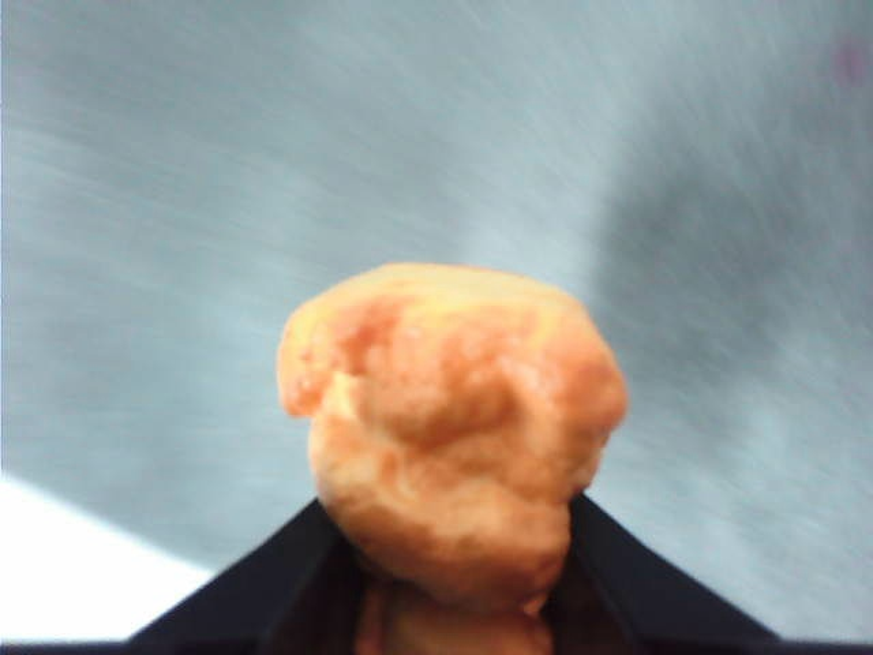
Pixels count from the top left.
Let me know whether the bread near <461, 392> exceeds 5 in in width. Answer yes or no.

no

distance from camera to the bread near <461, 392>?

It's about 7.8 cm away.

